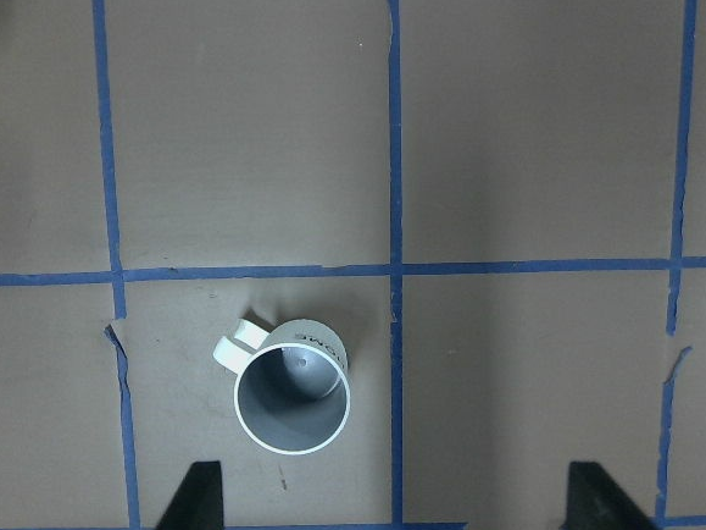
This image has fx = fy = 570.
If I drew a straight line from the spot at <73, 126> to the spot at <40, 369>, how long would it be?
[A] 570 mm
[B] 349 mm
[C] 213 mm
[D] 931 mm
C
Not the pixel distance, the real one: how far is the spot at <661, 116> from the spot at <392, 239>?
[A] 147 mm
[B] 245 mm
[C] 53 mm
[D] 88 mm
B
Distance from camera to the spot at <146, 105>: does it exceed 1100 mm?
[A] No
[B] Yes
A
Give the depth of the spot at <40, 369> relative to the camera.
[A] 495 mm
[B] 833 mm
A
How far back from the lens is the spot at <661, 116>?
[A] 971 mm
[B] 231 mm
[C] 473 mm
C
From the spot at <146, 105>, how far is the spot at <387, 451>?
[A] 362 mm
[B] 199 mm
A
